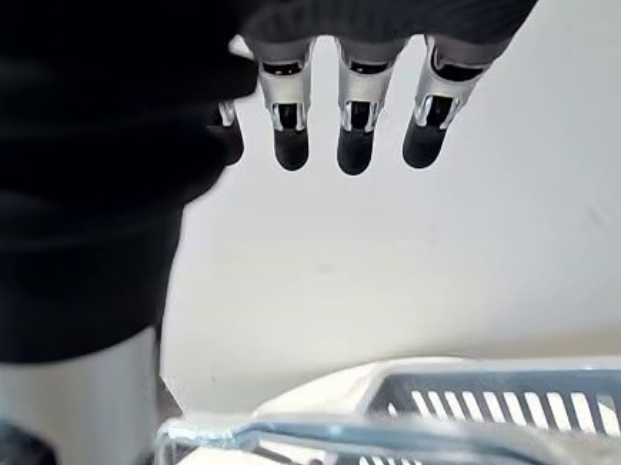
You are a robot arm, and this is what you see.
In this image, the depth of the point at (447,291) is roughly 69.4 centimeters.
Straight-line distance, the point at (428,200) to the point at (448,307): 18.1 centimeters.
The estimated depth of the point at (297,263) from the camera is 76.7 centimeters.
